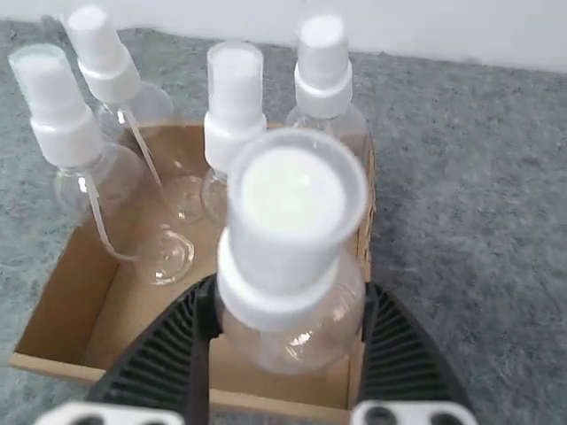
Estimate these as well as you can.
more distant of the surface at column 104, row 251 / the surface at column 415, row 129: the surface at column 415, row 129
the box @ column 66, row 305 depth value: 21.0 centimeters
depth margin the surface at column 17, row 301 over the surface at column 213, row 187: 8.3 centimeters
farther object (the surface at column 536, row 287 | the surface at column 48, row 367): the surface at column 536, row 287
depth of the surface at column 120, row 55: 17.1 centimeters
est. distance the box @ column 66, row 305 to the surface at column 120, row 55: 13.0 centimeters
